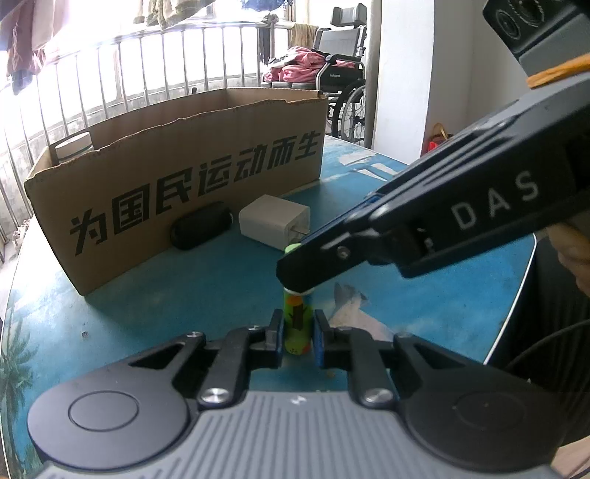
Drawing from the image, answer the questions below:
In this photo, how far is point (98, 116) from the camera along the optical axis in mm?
1283

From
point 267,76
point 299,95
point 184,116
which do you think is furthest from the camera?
point 267,76

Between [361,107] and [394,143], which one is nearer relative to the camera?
[394,143]

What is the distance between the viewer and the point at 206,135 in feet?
0.675

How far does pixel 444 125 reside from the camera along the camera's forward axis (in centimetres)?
113.5

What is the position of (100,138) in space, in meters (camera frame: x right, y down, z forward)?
(-0.278, -0.161, 0.288)

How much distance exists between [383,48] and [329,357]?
1.475 m

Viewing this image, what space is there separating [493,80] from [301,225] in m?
1.645

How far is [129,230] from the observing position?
19.8 cm

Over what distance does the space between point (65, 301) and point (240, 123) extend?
0.761 feet

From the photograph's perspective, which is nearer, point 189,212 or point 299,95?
point 189,212

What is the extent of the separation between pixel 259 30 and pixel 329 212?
2.115 metres

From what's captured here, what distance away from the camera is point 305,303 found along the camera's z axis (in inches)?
5.26

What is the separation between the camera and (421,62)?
91.3 centimetres

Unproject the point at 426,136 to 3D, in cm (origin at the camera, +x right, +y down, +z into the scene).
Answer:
(59.1, -54.2, 109.6)

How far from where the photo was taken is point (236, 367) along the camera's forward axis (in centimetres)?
7.3

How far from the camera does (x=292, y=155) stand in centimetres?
29.4

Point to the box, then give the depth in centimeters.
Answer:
[177,172], 20.6 centimeters
